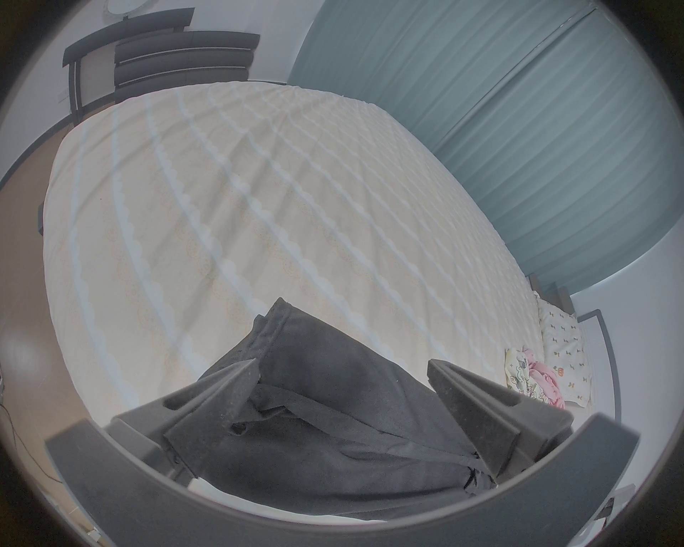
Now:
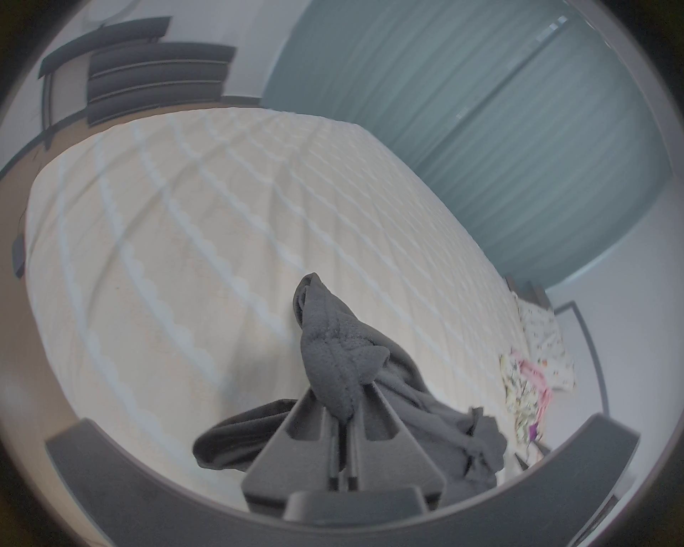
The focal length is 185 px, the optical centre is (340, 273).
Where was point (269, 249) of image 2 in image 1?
[222, 177]
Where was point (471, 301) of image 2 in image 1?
[475, 279]
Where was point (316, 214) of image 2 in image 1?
[283, 158]
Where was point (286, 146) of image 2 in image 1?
[276, 110]
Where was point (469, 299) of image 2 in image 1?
[471, 276]
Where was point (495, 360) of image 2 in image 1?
[498, 354]
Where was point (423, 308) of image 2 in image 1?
[396, 262]
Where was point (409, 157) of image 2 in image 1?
[429, 141]
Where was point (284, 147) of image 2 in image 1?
[274, 111]
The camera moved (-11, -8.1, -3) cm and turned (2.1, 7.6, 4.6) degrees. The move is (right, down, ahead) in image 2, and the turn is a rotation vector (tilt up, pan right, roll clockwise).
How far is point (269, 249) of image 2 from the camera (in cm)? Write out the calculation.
In image 1: (222, 177)
Lens distortion: too large to triangulate
Depth by eye ≈ 22.3 cm
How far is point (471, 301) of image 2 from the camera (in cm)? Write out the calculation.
In image 1: (475, 279)
Lens distortion: too large to triangulate
Depth by eye ≈ 51.2 cm
